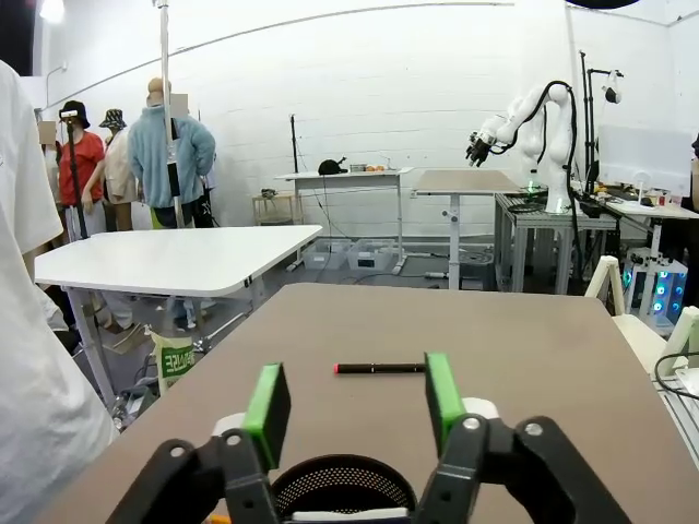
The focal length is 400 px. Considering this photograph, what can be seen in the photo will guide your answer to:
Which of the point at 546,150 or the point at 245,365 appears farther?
the point at 546,150

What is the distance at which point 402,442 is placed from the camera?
35.9 cm

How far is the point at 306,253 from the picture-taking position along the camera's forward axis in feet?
13.47

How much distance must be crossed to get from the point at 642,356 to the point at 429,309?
602 millimetres

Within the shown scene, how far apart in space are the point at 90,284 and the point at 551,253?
8.979 feet

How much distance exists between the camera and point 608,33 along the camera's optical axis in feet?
9.39

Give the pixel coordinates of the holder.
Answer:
(341, 485)

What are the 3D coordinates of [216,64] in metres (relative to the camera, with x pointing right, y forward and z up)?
(-1.614, 4.046, 2.459)

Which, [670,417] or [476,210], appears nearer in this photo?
[670,417]

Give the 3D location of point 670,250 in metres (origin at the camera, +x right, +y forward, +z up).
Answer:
(2.296, 2.212, 0.161)

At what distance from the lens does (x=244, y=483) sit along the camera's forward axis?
0.283 ft

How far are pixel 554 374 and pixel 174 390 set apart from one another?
474mm

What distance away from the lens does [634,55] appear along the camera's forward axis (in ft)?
9.34

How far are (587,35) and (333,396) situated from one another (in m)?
4.26

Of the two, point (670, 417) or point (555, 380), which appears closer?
point (670, 417)

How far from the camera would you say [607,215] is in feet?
6.21

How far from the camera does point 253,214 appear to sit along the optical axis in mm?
4428

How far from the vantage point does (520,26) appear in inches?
124.14
